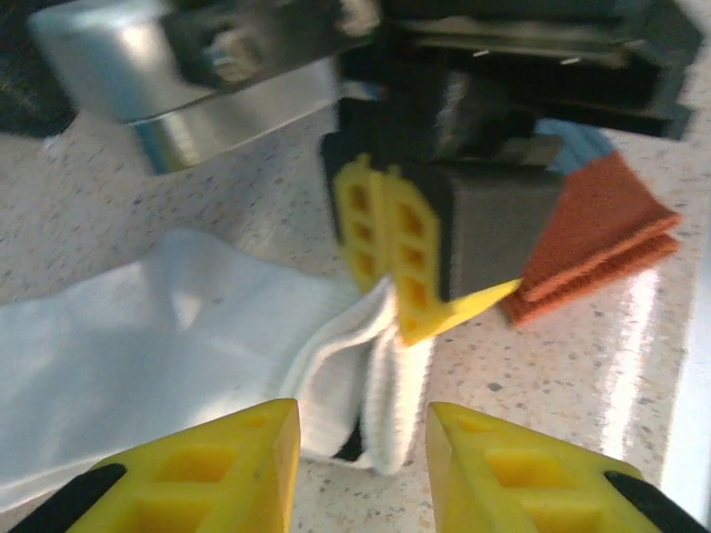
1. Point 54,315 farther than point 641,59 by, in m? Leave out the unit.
0.123
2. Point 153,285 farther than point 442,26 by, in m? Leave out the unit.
0.110
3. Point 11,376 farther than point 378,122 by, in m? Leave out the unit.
0.085
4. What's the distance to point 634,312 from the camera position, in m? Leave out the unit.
0.173
